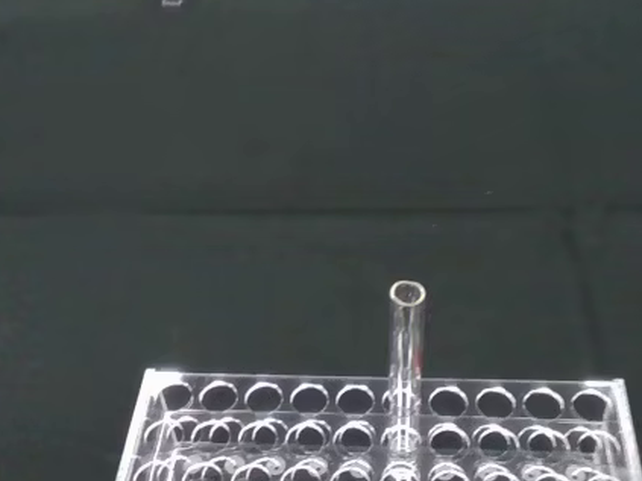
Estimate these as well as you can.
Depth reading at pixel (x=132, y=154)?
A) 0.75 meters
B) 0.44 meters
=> A) 0.75 meters
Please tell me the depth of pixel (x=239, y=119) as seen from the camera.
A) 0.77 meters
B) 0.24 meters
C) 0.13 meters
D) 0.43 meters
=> A) 0.77 meters
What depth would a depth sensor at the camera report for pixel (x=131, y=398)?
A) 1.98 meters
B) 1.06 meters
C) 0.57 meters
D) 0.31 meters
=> C) 0.57 meters
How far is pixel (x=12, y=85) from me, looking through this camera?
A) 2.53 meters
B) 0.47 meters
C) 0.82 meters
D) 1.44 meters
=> C) 0.82 meters
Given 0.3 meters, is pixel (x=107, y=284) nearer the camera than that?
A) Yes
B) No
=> B) No
